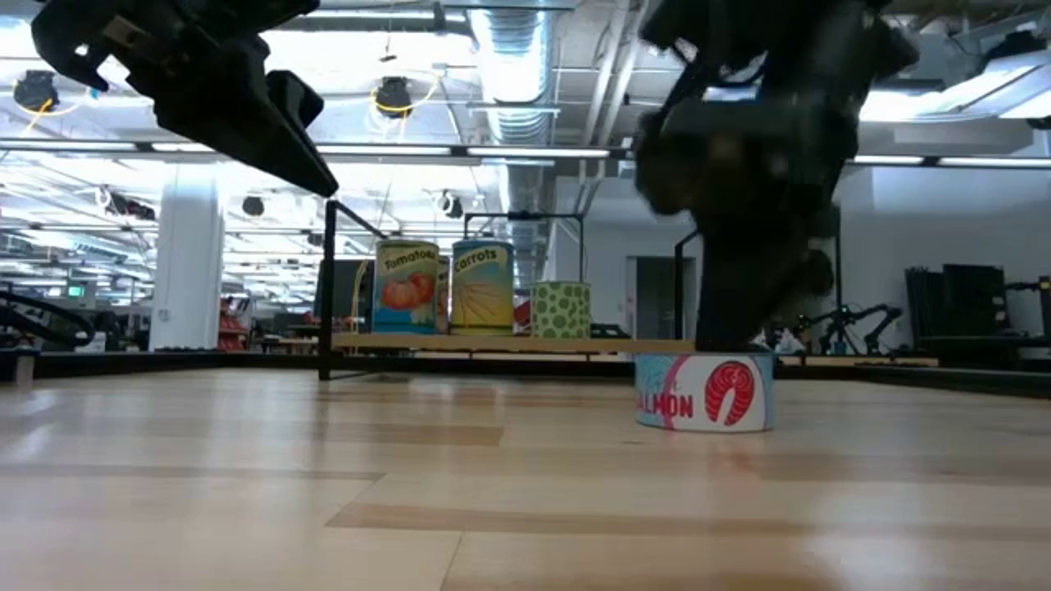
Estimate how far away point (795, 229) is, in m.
0.246
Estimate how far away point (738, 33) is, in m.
0.284
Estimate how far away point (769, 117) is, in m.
0.207
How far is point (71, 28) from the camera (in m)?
0.206
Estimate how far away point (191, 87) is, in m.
0.259
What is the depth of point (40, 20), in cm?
20.6
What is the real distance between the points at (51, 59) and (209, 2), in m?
0.088
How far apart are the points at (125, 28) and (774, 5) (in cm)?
30.2
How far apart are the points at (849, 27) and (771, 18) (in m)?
0.044
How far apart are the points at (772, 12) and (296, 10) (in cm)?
26.7
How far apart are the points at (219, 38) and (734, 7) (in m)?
0.258
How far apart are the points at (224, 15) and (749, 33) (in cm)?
28.1
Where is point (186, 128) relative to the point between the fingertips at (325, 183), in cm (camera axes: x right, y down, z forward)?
-5.9, -2.1, -3.2
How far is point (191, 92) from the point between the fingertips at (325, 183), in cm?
7.4
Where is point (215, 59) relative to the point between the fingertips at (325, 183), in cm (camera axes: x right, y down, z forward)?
-3.7, -5.0, -4.4
